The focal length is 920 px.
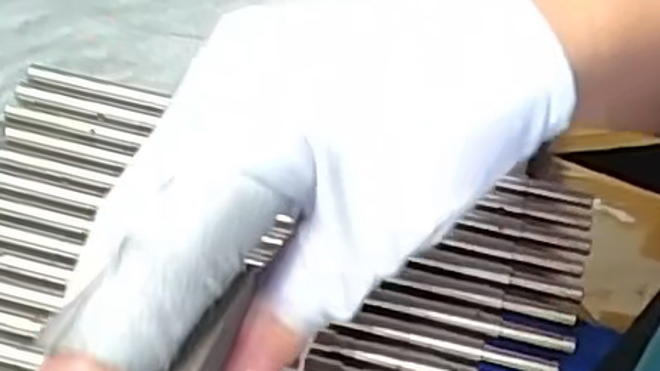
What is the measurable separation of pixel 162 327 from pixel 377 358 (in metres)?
0.117

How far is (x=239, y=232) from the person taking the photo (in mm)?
185

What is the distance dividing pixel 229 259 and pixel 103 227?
0.035m

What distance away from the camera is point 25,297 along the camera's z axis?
29.4 centimetres

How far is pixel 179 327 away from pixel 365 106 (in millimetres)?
72

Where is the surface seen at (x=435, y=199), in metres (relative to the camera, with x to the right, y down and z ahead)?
(0.025, 0.003, 0.211)

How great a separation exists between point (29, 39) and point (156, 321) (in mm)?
227

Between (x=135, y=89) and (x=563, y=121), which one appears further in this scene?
(x=135, y=89)

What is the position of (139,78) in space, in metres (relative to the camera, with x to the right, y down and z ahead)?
(-0.074, -0.042, 0.360)

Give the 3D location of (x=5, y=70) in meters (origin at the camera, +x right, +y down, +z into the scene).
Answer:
(-0.125, -0.044, 0.357)

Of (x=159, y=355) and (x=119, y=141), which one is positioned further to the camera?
(x=119, y=141)

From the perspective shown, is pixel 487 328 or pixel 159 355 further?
pixel 487 328

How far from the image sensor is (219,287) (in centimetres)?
18.4

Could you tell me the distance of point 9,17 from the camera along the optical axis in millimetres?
376

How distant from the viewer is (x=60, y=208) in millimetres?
317

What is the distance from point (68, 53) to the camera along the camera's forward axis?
14.26 inches

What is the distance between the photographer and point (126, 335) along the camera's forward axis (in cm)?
17.4

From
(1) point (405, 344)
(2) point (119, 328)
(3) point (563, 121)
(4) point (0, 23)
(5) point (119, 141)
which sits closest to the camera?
(2) point (119, 328)

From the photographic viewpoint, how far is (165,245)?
0.589 ft

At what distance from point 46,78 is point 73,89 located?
0.013 metres

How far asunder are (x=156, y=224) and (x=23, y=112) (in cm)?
18.0

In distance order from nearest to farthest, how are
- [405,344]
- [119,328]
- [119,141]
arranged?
[119,328], [405,344], [119,141]

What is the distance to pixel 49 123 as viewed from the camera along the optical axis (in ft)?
1.113
